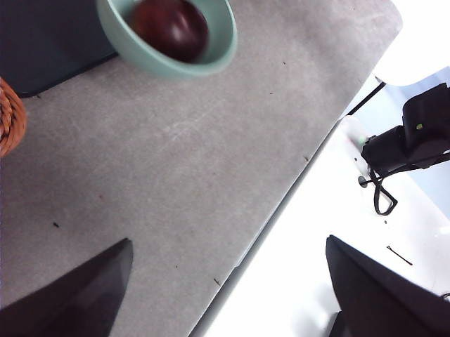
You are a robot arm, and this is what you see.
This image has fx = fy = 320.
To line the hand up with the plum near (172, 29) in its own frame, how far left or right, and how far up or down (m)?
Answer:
left by 0.05m, then up by 0.09m
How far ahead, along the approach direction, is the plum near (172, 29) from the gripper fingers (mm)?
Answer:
approx. 210mm
